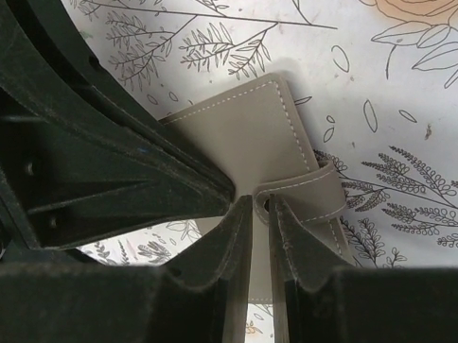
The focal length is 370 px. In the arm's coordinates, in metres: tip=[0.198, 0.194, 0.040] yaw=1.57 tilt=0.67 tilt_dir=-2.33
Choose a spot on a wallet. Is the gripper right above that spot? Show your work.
Wallet: pixel (249, 129)
Spot straight below the gripper: (272, 193)
Offset right in the image ≈ -0.014 m
Offset up in the image ≈ 0.025 m
Image right, in the arm's axes = (cos(yaw), sin(yaw)) = (cos(1.57), sin(1.57)) = (0.001, 1.000)
Image up, in the arm's axes = (-sin(yaw), cos(yaw)) = (-1.000, 0.001)
Move = offset right × image right + offset up × image up = -0.014 × (0.001, 1.000) + 0.025 × (-1.000, 0.001) = (-0.025, -0.014) m
Goal = tip + move = (0.198, 0.194) + (-0.025, -0.014) = (0.173, 0.180) m
Distance to move = √((-0.025)² + (-0.014)²) = 0.029 m
Lined up (within 0.02 m)? 0.029 ≥ 0.02, so no
